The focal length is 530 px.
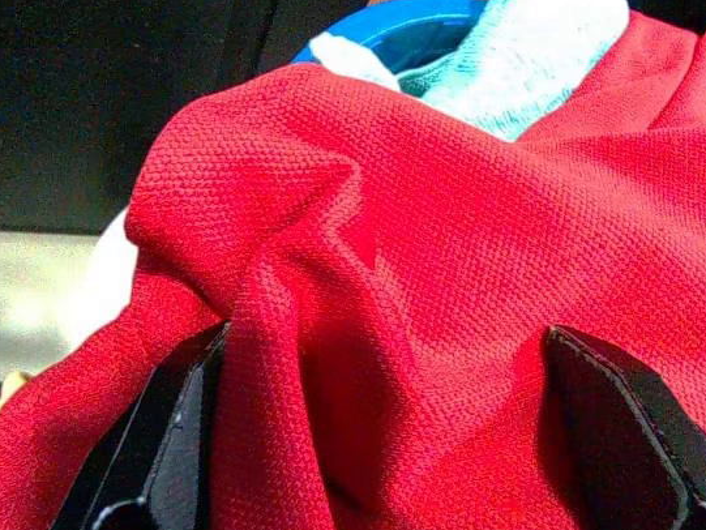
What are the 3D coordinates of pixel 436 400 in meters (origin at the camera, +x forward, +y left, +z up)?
(0.091, -0.014, -0.023)

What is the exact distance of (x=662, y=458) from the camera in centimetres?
7.2

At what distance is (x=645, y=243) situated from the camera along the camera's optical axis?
106 millimetres

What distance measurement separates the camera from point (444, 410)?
91 mm

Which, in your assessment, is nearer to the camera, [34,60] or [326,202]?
[326,202]

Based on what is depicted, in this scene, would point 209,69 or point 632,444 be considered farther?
point 209,69

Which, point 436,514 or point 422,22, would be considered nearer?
point 436,514

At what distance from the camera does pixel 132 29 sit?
48.9 cm

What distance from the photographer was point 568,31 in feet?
0.566

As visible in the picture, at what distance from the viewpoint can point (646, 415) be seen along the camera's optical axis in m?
0.077

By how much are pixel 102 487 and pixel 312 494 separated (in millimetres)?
29

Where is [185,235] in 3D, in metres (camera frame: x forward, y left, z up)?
(0.099, 0.031, 0.006)

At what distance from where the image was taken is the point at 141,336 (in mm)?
105

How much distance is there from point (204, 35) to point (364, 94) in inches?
18.37

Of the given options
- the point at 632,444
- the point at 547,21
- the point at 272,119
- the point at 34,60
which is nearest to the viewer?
the point at 632,444

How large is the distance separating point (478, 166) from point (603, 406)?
0.161 ft

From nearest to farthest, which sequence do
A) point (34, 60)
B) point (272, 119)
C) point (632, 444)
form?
1. point (632, 444)
2. point (272, 119)
3. point (34, 60)

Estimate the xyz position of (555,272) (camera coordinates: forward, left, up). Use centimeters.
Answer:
(10.5, -4.0, -0.1)

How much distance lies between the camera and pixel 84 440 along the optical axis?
3.90 inches

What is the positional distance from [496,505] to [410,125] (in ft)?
0.236

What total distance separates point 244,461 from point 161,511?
0.016 metres

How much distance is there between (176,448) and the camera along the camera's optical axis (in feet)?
0.239

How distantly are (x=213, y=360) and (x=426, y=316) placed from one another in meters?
0.041
